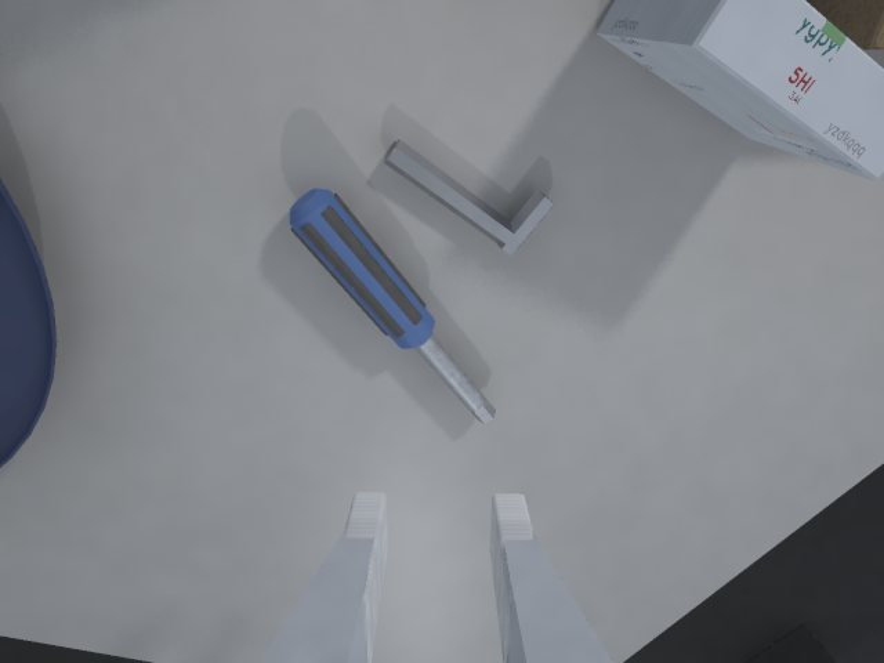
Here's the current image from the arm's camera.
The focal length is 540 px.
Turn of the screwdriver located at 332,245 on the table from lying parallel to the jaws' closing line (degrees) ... 56
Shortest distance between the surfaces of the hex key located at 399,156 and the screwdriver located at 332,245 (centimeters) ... 1.8
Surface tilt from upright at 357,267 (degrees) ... 83
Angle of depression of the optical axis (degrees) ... 57
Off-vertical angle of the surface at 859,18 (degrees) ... 0
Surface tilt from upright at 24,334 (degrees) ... 69
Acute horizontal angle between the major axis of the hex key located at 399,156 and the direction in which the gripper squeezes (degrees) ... 37
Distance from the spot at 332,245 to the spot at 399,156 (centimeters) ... 3.5
